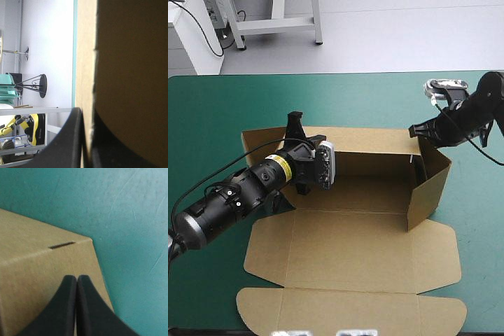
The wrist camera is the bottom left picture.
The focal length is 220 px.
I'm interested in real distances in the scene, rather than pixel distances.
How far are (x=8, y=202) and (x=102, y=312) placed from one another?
0.782ft

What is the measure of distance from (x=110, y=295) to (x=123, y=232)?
0.244 ft

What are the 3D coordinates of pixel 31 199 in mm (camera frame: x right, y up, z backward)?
(-65, 66, -275)

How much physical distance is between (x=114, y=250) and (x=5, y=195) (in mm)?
155

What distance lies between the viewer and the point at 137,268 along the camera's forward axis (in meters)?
0.26

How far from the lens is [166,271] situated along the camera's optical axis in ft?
0.82

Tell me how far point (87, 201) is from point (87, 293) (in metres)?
0.18

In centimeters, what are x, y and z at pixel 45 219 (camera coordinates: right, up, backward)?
(-4.7, 4.0, -27.5)

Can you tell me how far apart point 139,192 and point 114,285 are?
0.11 meters

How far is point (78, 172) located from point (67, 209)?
0.04m

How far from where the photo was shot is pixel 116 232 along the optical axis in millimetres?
258

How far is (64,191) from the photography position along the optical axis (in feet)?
0.87

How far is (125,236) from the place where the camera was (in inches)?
10.10

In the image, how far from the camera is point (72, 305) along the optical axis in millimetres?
91

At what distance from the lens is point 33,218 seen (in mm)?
278

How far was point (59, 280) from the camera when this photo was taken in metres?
0.14

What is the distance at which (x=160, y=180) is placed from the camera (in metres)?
0.24

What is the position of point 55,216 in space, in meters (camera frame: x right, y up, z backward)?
(-0.034, 0.043, -0.271)
